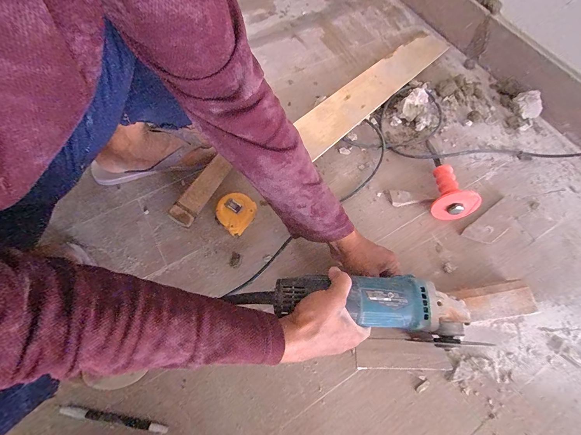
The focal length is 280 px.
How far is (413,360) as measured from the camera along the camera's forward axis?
0.38m

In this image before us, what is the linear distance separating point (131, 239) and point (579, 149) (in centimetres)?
92.9

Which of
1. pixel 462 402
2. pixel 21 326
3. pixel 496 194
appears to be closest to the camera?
pixel 21 326

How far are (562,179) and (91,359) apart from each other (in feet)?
2.71

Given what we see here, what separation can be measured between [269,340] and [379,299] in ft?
0.47

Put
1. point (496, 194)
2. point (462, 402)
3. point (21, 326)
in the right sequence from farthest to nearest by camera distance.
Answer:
point (496, 194) → point (462, 402) → point (21, 326)

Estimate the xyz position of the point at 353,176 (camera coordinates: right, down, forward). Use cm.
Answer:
(12.6, -8.1, 55.2)

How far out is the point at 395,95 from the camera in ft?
2.08

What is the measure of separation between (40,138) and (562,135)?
900 mm

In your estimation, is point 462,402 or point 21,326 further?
point 462,402

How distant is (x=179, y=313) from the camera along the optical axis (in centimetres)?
26.1

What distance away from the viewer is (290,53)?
2.244ft

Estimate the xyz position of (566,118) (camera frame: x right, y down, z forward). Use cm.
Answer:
(60.0, -21.5, 59.8)

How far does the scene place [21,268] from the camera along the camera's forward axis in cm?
22.0

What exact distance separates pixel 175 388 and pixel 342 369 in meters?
0.24

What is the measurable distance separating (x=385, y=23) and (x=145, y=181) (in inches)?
28.40

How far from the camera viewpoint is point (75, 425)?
0.37 m

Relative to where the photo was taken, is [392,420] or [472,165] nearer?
[392,420]

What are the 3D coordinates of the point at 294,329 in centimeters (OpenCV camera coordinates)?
(0.4, 11.6, 28.5)

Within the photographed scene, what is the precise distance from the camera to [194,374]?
40.7 centimetres

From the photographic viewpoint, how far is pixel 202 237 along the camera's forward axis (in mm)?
493

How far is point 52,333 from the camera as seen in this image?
0.684ft

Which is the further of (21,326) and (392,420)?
(392,420)
